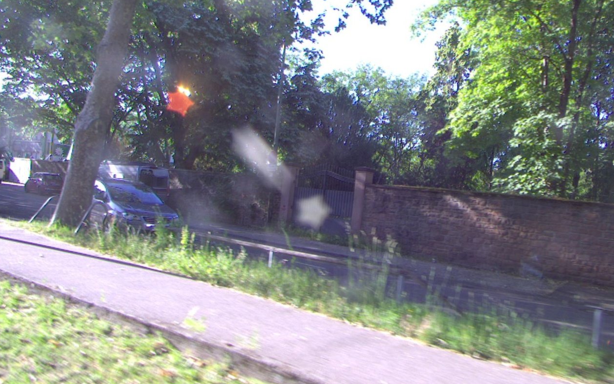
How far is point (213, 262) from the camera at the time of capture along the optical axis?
8194 mm

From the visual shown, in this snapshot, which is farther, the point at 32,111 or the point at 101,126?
the point at 32,111

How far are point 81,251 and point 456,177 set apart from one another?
82.1 feet

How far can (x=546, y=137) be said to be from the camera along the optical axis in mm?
16574

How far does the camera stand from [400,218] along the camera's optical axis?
1852 centimetres

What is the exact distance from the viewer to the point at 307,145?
102 feet

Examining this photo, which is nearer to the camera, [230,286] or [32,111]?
[230,286]

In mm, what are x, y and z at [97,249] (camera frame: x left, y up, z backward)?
(3753, -1012, -9251)

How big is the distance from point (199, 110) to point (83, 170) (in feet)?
68.7

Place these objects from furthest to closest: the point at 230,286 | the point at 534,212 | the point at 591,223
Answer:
the point at 534,212 > the point at 591,223 > the point at 230,286

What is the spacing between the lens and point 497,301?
10.4 metres

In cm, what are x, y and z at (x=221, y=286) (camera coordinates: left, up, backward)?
(123, -133, -719)

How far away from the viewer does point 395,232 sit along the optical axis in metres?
18.6

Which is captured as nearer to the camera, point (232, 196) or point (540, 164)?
point (540, 164)

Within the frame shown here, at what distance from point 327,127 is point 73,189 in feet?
76.6

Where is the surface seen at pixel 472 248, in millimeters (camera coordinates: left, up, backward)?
(-5879, -1920, -16404)

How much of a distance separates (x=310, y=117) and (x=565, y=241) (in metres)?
18.8

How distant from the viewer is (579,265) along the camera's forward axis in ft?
46.5

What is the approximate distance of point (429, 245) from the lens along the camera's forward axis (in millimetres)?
17550

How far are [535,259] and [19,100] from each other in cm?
3282

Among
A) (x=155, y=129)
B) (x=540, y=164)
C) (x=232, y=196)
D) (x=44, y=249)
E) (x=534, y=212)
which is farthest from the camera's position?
(x=155, y=129)

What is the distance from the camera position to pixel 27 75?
3640 centimetres

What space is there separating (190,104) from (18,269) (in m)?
29.1
